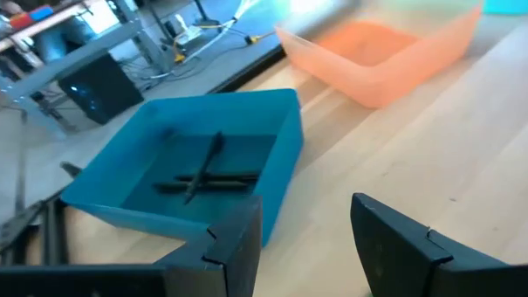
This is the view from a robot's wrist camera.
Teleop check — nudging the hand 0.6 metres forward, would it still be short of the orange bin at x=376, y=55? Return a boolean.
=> False
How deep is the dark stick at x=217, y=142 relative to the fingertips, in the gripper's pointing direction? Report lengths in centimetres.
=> Around 30.0 centimetres.
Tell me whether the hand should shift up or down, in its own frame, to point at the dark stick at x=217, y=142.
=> Down.
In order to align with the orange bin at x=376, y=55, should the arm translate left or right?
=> Right.
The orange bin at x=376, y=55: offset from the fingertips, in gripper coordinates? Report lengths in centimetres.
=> Right 14.4 centimetres / up 5.9 centimetres / forward 38.4 centimetres.
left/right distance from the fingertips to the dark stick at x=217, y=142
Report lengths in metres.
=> Left 0.101 metres.
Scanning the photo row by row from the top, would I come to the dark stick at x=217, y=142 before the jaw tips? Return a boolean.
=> True.
